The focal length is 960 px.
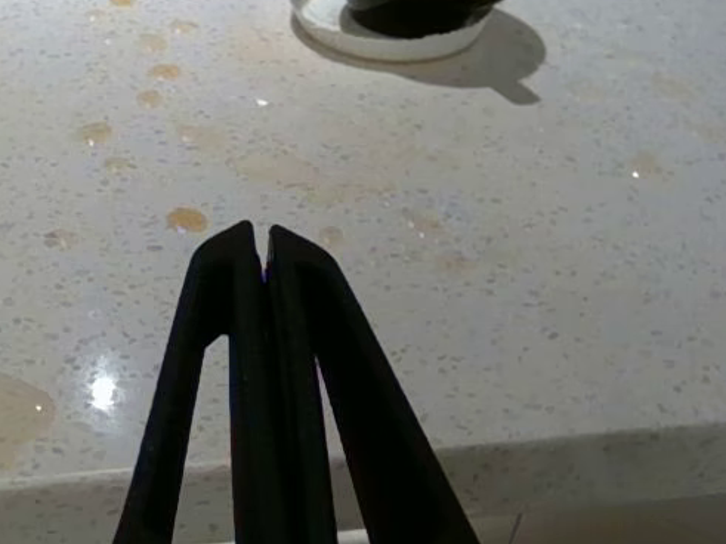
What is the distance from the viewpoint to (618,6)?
560mm

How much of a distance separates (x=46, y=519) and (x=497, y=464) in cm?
14.0

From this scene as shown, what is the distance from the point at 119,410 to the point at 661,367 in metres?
0.180

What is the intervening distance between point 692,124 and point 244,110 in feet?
0.657

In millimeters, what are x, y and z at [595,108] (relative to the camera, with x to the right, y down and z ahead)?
(102, -74, 473)

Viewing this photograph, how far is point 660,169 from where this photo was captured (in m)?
0.438

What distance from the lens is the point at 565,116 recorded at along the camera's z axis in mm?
463

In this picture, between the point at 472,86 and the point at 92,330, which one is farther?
the point at 472,86

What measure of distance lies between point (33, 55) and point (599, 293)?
287 mm

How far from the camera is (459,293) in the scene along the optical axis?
1.177 ft

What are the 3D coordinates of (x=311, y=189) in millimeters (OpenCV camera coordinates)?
(-23, -33, 397)

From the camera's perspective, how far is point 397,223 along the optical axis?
1.266ft

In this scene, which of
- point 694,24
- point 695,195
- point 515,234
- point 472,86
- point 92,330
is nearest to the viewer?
point 92,330

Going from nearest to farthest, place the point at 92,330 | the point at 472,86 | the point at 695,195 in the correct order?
the point at 92,330
the point at 695,195
the point at 472,86

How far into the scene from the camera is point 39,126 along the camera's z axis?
1.355ft

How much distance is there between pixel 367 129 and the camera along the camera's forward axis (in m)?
0.438

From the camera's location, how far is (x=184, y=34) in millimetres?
491

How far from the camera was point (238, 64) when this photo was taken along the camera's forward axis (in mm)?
472

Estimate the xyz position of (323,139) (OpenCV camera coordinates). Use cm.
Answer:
(-2.0, -5.7, 42.8)

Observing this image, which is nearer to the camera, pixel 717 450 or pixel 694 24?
pixel 717 450

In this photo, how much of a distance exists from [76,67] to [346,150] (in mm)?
143

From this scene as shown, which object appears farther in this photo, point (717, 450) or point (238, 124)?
point (238, 124)
